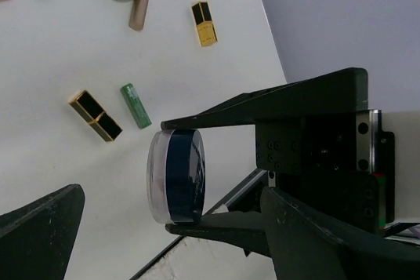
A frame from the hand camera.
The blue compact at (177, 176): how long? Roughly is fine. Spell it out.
Fifty-nine millimetres
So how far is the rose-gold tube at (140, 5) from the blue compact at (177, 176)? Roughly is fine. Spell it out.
Three hundred seventy millimetres
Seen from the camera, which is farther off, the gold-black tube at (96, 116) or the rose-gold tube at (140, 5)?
The rose-gold tube
